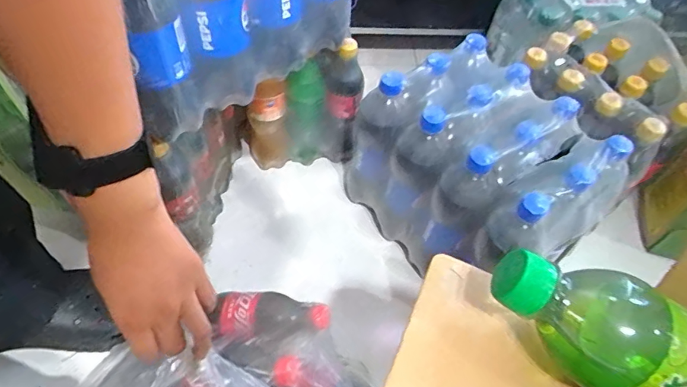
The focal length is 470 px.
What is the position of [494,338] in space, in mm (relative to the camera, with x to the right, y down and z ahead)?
(85, 81, 263)

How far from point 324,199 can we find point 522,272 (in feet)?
1.957

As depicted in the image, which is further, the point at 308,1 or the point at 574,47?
the point at 574,47

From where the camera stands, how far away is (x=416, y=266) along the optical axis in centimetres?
73.5

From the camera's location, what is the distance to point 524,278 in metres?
0.229

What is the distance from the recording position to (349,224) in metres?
0.786

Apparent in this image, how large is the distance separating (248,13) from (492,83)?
0.341 meters

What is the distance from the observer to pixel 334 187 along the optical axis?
825 mm

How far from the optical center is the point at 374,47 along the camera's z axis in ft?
3.487

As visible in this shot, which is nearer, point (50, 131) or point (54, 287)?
point (50, 131)

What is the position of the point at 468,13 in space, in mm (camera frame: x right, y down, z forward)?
(257, -370, 967)

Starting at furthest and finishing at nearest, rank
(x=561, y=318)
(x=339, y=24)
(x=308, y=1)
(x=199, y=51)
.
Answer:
(x=339, y=24) > (x=308, y=1) > (x=199, y=51) > (x=561, y=318)

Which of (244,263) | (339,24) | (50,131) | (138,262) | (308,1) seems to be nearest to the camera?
(50,131)

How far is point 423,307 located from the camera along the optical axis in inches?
10.60

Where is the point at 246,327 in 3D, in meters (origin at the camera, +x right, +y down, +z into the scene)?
(-0.114, 0.158, 0.553)

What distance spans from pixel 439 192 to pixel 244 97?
0.885 feet

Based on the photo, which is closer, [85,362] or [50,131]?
[50,131]

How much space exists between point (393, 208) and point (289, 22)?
302 mm

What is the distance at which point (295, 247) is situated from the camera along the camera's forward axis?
0.755 m

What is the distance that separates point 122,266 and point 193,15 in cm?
26.3

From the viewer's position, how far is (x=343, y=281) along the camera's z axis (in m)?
0.724

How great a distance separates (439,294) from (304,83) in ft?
1.575

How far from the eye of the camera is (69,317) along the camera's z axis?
0.601m
